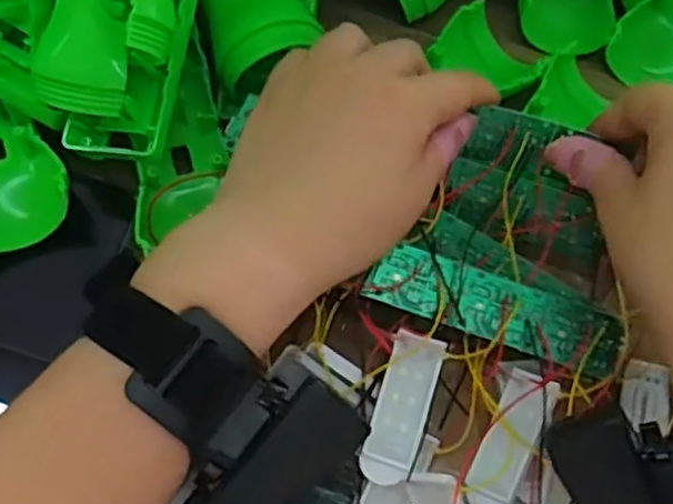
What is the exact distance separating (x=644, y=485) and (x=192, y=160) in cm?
22.8

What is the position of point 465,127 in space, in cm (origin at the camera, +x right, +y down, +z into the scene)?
(5.4, -5.2, 30.8)

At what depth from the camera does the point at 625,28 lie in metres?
0.386

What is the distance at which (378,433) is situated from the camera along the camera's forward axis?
281 millimetres

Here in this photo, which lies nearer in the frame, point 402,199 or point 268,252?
point 268,252

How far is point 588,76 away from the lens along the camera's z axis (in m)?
0.394

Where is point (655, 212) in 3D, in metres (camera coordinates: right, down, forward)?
(0.111, -0.014, 0.257)

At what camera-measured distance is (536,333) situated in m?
0.297

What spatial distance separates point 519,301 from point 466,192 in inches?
2.22

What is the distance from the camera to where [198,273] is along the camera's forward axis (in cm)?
24.3

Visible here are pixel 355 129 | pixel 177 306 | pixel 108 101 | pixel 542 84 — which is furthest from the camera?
pixel 542 84

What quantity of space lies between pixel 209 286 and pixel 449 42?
200mm

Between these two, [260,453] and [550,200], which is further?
[550,200]

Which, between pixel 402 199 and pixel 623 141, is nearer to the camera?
pixel 402 199

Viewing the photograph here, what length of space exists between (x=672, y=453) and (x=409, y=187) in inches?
5.04

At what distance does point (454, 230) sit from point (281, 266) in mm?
93

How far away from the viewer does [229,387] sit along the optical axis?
0.239m

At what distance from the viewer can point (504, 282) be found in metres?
0.300

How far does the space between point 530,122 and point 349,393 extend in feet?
0.456

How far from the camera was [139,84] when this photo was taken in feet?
1.014

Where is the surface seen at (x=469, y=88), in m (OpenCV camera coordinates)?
(0.053, -0.066, 0.298)

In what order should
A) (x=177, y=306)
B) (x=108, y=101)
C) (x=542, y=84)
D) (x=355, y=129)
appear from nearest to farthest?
(x=177, y=306) < (x=355, y=129) < (x=108, y=101) < (x=542, y=84)

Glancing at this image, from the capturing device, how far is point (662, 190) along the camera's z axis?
0.846 ft
